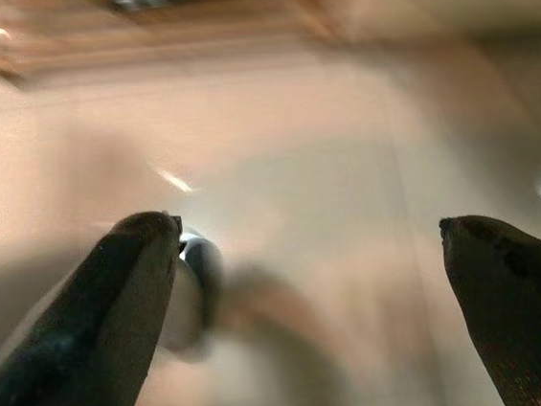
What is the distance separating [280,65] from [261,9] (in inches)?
5.77

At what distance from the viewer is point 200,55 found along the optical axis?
859 mm

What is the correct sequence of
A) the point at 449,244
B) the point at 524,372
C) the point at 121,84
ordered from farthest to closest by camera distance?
the point at 121,84, the point at 449,244, the point at 524,372

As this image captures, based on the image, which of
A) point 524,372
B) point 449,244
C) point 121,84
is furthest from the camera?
point 121,84

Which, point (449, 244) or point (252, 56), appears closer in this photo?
point (449, 244)

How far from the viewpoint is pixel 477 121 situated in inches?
33.38

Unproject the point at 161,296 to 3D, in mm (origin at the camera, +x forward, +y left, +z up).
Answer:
(87, 24, -21)

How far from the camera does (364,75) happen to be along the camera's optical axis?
853mm

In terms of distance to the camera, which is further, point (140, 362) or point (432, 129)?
point (432, 129)

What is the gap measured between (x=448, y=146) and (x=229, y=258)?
1.754 ft

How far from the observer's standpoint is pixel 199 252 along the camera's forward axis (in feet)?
2.144

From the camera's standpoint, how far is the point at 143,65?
84.8 centimetres

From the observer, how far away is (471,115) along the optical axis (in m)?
0.849

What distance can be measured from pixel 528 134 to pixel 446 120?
191 millimetres

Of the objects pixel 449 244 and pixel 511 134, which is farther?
pixel 511 134

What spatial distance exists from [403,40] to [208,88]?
0.465 meters

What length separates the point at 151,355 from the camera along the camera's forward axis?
8.6 centimetres

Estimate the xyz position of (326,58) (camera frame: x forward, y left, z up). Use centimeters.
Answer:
(85.7, -12.6, 32.6)

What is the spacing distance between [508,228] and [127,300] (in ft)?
0.249

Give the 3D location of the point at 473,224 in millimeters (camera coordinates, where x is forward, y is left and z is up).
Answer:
(85, -45, -5)

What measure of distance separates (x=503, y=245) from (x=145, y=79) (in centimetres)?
87.7

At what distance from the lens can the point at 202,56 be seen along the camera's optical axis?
2.817 ft

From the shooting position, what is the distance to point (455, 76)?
864 mm
